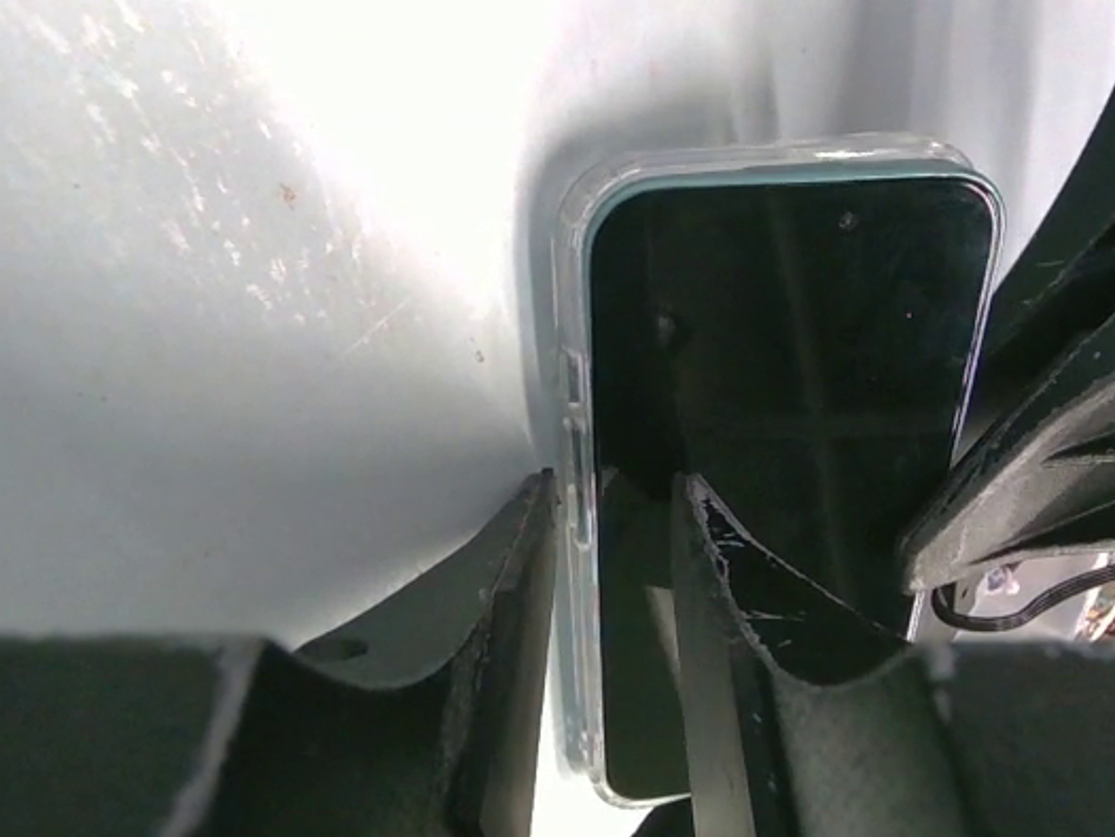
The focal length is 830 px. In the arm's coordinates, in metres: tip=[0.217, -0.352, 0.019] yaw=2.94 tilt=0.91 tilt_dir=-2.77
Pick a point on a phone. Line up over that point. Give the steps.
Phone: pixel (785, 301)
Going straight down, the gripper lands at: (608, 489)
Error right in the picture ≈ 0.023 m
Error up in the picture ≈ 0.034 m
Picture right, in the arm's axes = (cos(yaw), sin(yaw)) = (cos(2.94), sin(2.94)) = (-0.980, 0.200)
Picture up, in the arm's axes = (-sin(yaw), cos(yaw)) = (-0.200, -0.980)
Move = error right × picture right + error up × picture up = 0.023 × (-0.980, 0.200) + 0.034 × (-0.200, -0.980) = (-0.029, -0.029) m
Goal = tip + move = (0.217, -0.352) + (-0.029, -0.029) = (0.188, -0.381) m
Distance to move = √((-0.029)² + (-0.029)²) = 0.041 m
Lined up already (within 0.02 m)? 0.041 ≥ 0.02, so no
